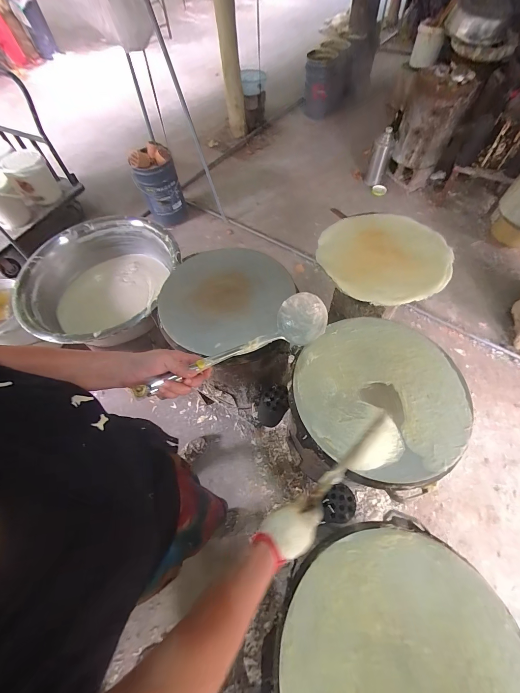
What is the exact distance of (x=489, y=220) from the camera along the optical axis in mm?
2170

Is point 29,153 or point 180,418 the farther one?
point 29,153

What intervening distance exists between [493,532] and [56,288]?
6.716ft

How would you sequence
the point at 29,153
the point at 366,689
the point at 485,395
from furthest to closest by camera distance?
the point at 29,153, the point at 485,395, the point at 366,689

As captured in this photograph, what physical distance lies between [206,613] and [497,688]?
46.2 cm

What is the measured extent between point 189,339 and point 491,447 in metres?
1.52

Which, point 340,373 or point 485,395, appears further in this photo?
point 485,395

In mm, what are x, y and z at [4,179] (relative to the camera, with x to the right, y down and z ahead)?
(-1603, -1048, 1780)

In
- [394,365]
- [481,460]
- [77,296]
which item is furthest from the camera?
[481,460]

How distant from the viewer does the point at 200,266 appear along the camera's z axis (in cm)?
86.8

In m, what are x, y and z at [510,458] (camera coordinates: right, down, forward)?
(1.156, 0.516, 1.309)

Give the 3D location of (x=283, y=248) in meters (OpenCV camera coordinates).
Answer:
(0.165, -0.695, 2.009)

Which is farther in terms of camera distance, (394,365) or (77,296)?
(77,296)

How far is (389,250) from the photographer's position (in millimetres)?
878

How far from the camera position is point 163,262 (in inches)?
44.31

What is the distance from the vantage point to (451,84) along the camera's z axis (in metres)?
1.97

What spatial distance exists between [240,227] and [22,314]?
1.59 metres

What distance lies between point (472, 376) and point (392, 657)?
1524 mm

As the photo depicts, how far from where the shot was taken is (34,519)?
0.41m

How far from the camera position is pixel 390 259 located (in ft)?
2.83

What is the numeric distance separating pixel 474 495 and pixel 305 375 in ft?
4.17

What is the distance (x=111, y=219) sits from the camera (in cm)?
109.0

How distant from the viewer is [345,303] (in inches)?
39.15
